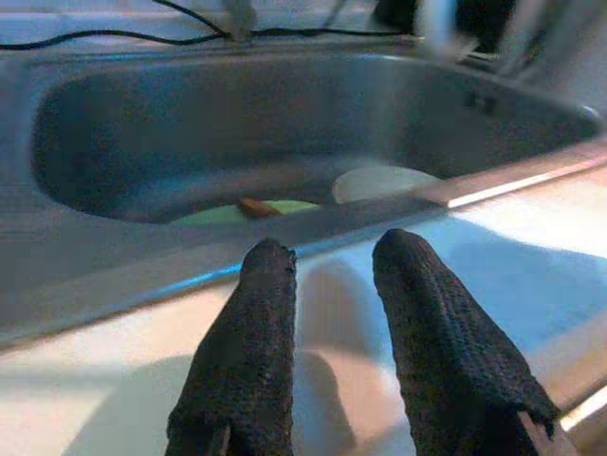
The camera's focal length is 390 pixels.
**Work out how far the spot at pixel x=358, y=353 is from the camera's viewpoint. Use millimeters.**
114 millimeters

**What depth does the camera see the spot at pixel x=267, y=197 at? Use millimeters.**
527 millimeters

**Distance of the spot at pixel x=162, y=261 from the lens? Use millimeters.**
131 millimeters

